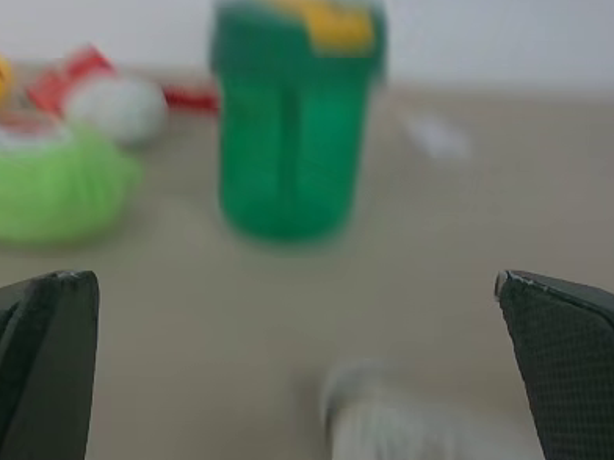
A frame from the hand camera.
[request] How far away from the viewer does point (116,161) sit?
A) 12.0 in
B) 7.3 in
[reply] A
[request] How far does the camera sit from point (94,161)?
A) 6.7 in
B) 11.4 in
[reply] B
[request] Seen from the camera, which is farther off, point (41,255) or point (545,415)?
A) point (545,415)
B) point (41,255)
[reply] B
